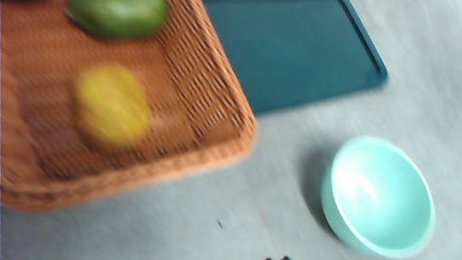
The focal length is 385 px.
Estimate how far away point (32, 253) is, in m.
0.28
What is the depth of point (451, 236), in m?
0.47
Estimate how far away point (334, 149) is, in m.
0.44
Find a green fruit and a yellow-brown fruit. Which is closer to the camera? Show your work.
Green fruit: at (117, 7), depth ≈ 32.3 cm
Yellow-brown fruit: at (111, 104), depth ≈ 28.7 cm
Compare the depths: 28.7 < 32.3
Closer: yellow-brown fruit
